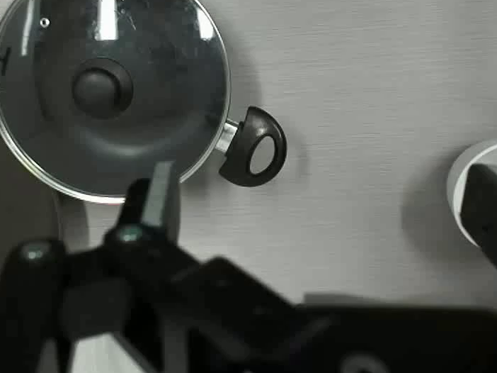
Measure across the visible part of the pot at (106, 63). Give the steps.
Actual span: about 24.8 cm
Edge pixels: (13, 151), (206, 11)
Span in pixels = sqrt((206 - 13)^2 + (151 - 11)^2) = 238 px
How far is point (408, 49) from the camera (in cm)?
59.9
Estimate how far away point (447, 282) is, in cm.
66.0
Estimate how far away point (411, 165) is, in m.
0.630
